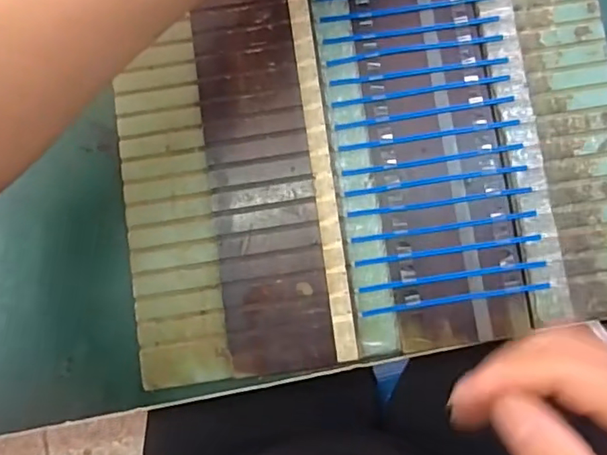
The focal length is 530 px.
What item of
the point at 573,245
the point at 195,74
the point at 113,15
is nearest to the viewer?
the point at 113,15

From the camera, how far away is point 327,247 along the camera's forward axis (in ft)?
0.878

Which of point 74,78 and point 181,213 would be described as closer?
point 74,78

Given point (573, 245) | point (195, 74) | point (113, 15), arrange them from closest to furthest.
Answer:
point (113, 15)
point (573, 245)
point (195, 74)

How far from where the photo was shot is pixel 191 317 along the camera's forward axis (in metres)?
0.280

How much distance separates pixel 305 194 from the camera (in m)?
0.272

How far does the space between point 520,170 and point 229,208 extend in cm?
15.0

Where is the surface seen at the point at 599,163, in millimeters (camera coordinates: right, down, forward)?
(152, -33, 259)

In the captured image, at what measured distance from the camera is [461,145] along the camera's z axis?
0.269 metres

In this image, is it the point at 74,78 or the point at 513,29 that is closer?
the point at 74,78

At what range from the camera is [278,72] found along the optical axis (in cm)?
27.6

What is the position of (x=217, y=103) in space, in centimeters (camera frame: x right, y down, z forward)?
(-4.4, -6.5, 27.9)

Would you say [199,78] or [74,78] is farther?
[199,78]

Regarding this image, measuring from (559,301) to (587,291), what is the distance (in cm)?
1.5

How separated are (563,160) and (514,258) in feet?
0.186

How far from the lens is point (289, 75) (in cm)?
27.6

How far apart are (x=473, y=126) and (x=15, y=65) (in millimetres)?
202

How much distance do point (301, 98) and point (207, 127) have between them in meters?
0.051

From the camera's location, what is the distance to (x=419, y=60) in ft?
0.900

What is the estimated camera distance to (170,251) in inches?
11.14

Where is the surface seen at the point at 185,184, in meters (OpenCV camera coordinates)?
(-0.060, -0.023, 0.283)

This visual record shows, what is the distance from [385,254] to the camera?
27.0cm

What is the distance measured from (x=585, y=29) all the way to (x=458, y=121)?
3.34 inches
